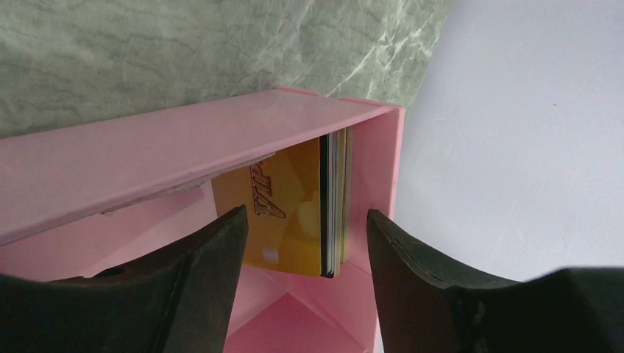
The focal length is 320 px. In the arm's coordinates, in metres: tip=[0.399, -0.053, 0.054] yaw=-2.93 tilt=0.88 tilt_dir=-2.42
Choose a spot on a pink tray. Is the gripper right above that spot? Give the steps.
Pink tray: at (137, 163)
Spot straight below the gripper: (305, 215)
Gap right in the image ≈ -0.062 m
Gap up in the image ≈ 0.048 m
Image right, in the arm's axes = (cos(yaw), sin(yaw)) = (cos(-2.93), sin(-2.93)) = (-0.978, -0.210)
Image up, in the arm's axes = (-sin(yaw), cos(yaw)) = (0.210, -0.978)
Move = gap right × image right + gap up × image up = -0.062 × (-0.978, -0.210) + 0.048 × (0.210, -0.978) = (0.071, -0.034) m
New position = tip + move = (0.399, -0.053) + (0.071, -0.034) = (0.470, -0.087) m
Length of the move = √(0.071² + (-0.034)²) = 0.079 m
Lined up (within 0.02 m)? 0.079 ≥ 0.02, so no
